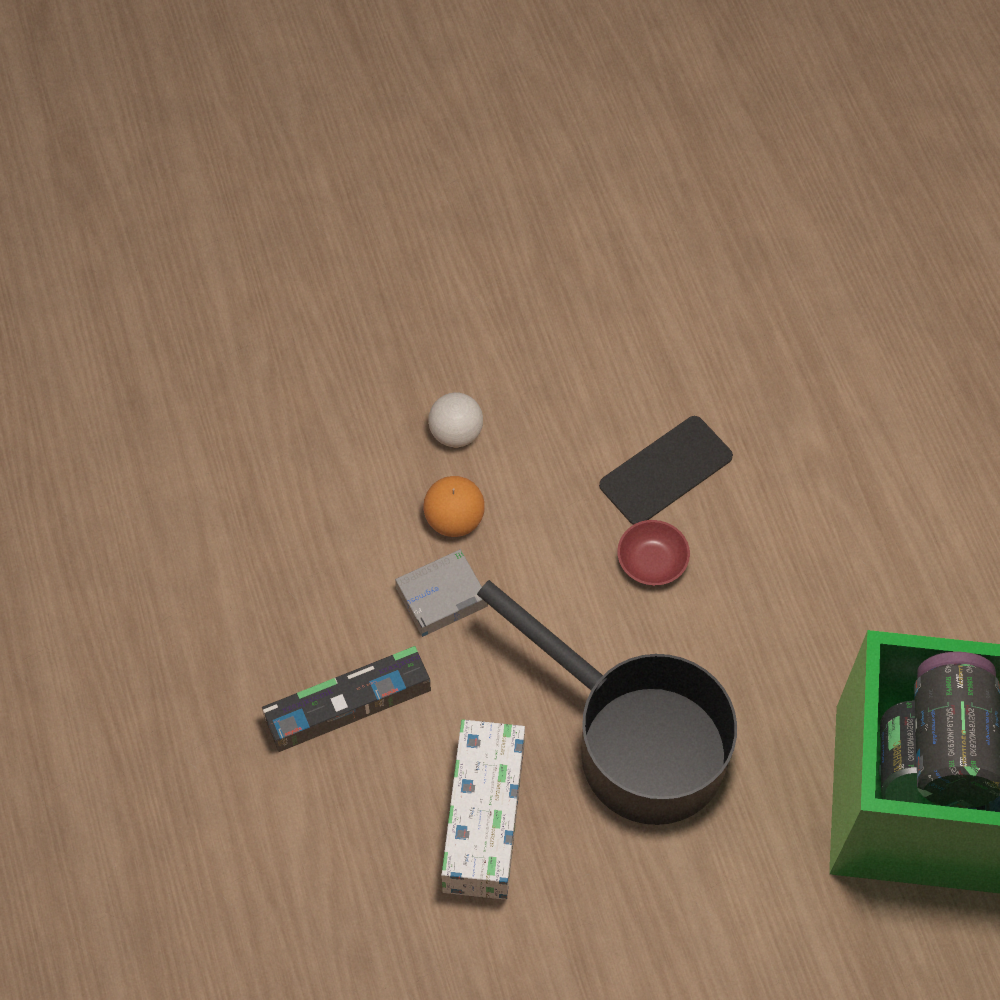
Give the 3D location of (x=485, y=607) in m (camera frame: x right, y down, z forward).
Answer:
(-0.017, 0.127, 2.440)

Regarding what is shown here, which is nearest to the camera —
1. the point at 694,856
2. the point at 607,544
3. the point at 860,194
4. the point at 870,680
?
the point at 870,680

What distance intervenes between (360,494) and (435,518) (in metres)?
0.12

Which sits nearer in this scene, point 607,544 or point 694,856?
point 694,856

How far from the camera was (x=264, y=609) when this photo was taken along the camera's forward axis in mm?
2439

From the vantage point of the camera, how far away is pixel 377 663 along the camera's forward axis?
2.37 m

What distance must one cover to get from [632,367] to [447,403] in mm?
255

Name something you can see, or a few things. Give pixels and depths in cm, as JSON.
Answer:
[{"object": "ball", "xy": [455, 419], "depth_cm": 248.6}, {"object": "bowl", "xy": [653, 552], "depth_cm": 247.1}]

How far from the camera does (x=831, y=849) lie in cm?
229.8

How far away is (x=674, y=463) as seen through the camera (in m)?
2.52

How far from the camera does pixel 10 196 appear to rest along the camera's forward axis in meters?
2.71

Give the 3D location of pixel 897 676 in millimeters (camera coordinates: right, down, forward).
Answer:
(432, 192, 2255)

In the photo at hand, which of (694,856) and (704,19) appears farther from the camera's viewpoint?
(704,19)

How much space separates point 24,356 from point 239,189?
14.20 inches

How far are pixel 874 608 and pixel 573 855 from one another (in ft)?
1.54

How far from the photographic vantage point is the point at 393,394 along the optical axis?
257.4 cm

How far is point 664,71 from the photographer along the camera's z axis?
2.81 m

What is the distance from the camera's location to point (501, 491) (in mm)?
2512
